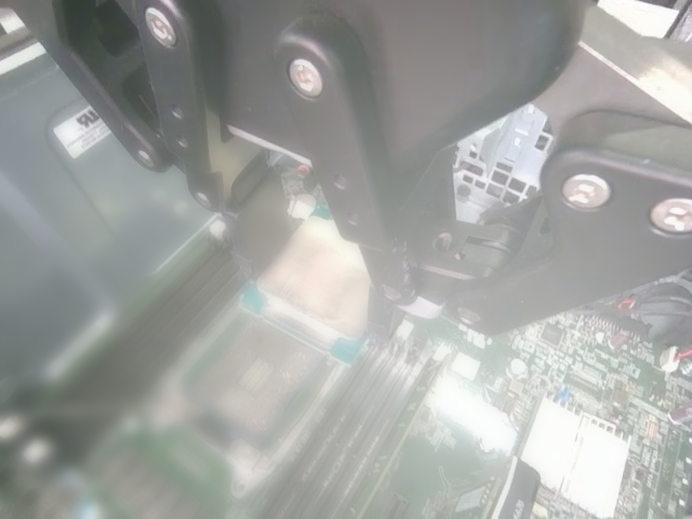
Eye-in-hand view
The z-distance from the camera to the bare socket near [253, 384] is 22.7 cm.
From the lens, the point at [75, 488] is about 20.2 cm away.
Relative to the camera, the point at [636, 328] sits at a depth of 25.0 cm.
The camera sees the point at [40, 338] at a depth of 21.9 cm.
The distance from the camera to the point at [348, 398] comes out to 22.7 cm.
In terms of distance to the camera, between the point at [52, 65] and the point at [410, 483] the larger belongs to the point at [410, 483].
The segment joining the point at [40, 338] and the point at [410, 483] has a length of 20.1 cm.
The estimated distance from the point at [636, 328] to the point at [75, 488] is 31.2 cm.
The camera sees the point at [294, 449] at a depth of 21.3 cm.
